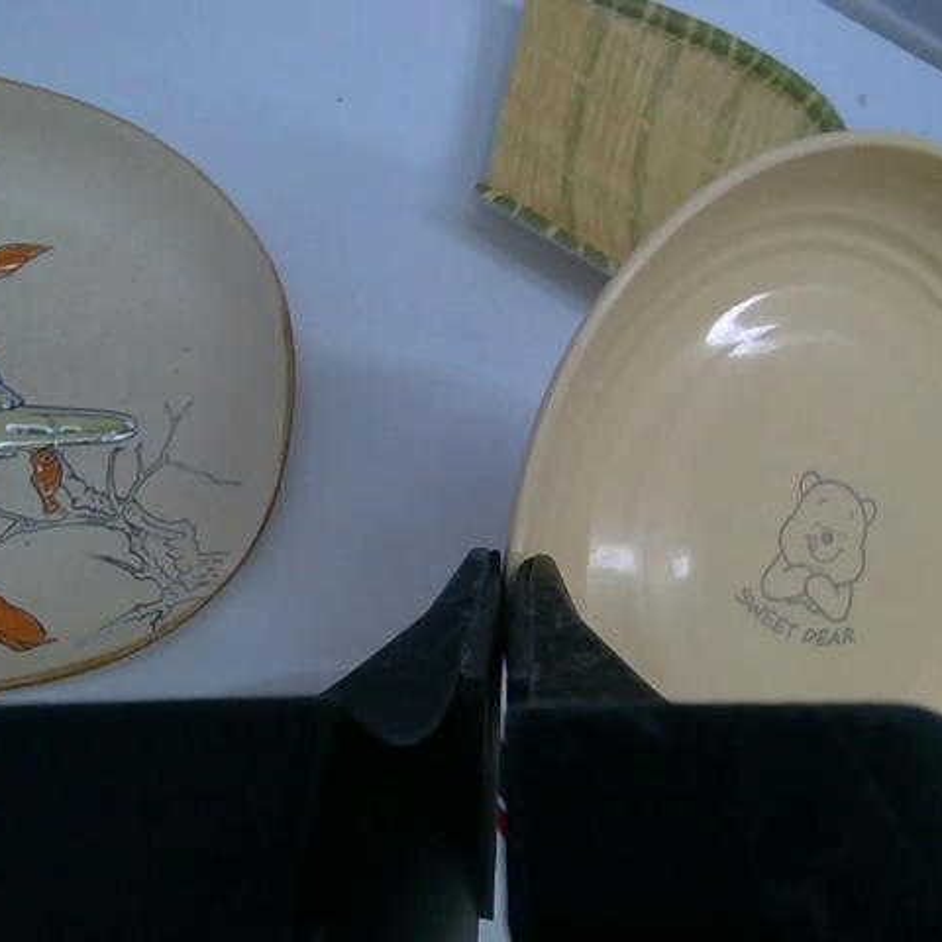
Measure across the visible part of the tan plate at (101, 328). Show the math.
True span: about 18.9 cm
Edge pixels: (103, 112), (103, 662)
Span in pixels = 662 - 112 = 550 px
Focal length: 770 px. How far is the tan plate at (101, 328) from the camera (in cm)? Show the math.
Distance from the camera = focal length * true span / span in pixels = 770 * 18.9 / 550 = 26.5 cm
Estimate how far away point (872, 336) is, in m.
0.19
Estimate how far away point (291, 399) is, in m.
0.28
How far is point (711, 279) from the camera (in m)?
0.17
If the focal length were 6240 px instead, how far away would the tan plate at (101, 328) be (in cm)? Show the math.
Distance from the camera = focal length * true span / span in pixels = 6240 * 18.9 / 550 = 214.4 cm
